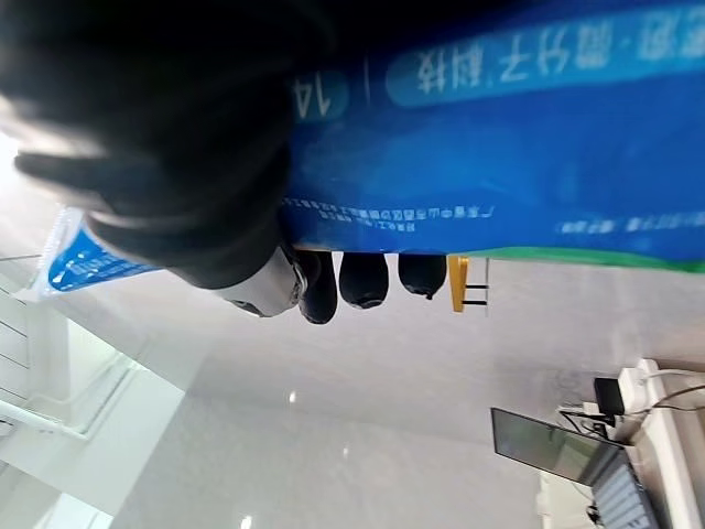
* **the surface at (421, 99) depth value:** 3 inches
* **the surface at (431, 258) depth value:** 5 inches
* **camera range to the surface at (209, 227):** 3 inches
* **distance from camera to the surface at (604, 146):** 3 inches
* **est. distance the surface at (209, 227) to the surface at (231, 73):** 1 inch
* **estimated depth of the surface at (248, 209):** 3 inches
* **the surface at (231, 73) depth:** 2 inches
